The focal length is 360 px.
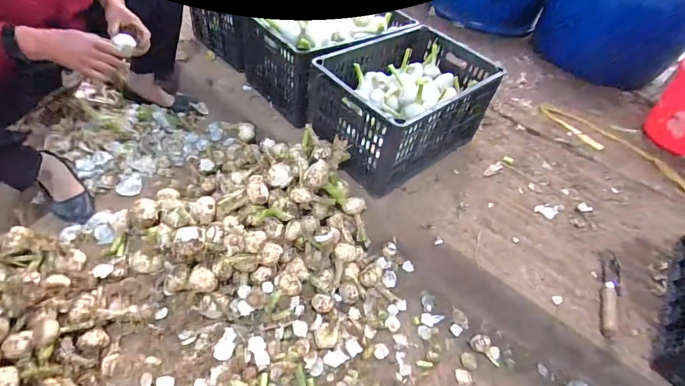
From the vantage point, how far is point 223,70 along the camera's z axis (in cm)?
116.1

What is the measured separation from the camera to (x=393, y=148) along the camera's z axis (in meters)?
0.775

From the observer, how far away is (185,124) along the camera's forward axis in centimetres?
112.7

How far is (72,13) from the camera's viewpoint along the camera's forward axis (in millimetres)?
779

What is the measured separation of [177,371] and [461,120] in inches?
34.24

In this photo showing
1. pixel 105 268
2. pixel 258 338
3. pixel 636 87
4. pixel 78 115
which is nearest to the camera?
pixel 258 338

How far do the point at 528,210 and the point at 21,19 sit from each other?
1181 millimetres

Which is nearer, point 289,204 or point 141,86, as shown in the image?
point 289,204

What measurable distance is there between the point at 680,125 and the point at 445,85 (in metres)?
0.678

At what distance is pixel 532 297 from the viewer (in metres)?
0.758

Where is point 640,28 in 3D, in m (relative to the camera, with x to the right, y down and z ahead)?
(0.994, -0.547, 1.187)

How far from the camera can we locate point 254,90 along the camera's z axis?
1083 mm

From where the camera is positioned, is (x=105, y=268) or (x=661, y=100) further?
(x=661, y=100)

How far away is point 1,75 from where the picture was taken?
707mm

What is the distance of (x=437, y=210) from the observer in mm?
874

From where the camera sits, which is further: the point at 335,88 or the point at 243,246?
the point at 335,88

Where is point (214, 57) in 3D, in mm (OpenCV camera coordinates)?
(-421, -442, 1169)

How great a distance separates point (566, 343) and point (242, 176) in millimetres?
813

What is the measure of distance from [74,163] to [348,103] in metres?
0.733

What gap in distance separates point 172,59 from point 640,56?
1.521 meters

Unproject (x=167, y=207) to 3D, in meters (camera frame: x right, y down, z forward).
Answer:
(-0.405, 0.033, 0.822)

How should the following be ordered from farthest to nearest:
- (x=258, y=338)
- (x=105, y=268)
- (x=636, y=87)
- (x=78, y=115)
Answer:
(x=636, y=87)
(x=78, y=115)
(x=105, y=268)
(x=258, y=338)

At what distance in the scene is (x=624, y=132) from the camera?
44.69 inches
